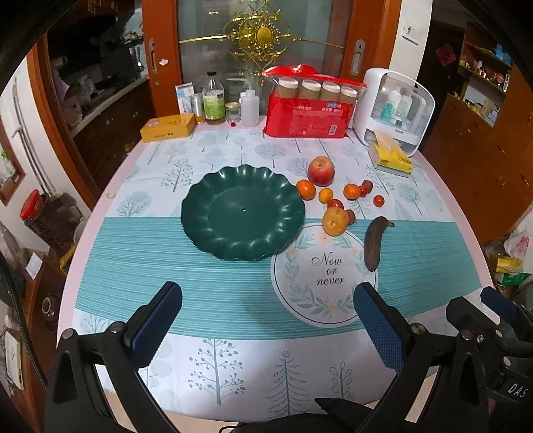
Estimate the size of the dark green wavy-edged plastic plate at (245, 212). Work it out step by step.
Actual span ≈ 24.0 cm
Opposite edges: (181, 210), (304, 215)
Span in pixels = √((304 - 181)² + (215 - 210)²) = 123 px
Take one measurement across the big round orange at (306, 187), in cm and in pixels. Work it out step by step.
Actual span ≈ 4.5 cm
Opposite edges: (302, 179), (311, 198)
Span in pixels = √((311 - 302)² + (198 - 179)²) = 21 px
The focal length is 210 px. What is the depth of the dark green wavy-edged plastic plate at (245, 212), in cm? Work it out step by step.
Depth = focal length · actual span / span in pixels = 210 · 24.0 / 123 = 41.0 cm
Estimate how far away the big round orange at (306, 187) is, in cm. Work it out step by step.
Depth = focal length · actual span / span in pixels = 210 · 4.5 / 21 = 45.0 cm
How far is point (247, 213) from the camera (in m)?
0.406
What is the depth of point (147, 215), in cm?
39.6
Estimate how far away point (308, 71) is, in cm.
44.9
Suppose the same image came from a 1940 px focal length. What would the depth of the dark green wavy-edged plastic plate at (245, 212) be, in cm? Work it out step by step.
Depth = focal length · actual span / span in pixels = 1940 · 24.0 / 123 = 378.5 cm
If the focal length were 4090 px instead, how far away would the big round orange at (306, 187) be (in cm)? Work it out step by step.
Depth = focal length · actual span / span in pixels = 4090 · 4.5 / 21 = 876.4 cm
